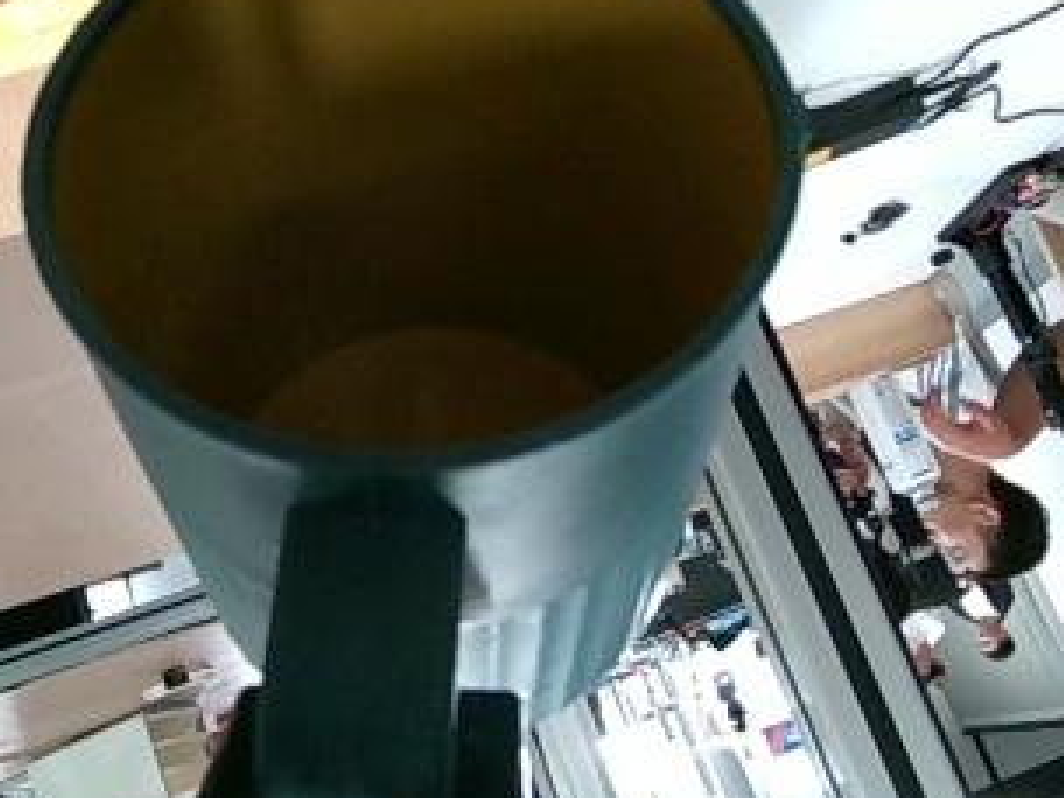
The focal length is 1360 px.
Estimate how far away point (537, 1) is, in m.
0.175
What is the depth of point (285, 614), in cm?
12.6
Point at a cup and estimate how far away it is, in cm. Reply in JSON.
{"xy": [414, 197], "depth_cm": 20.8}
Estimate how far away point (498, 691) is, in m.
0.161
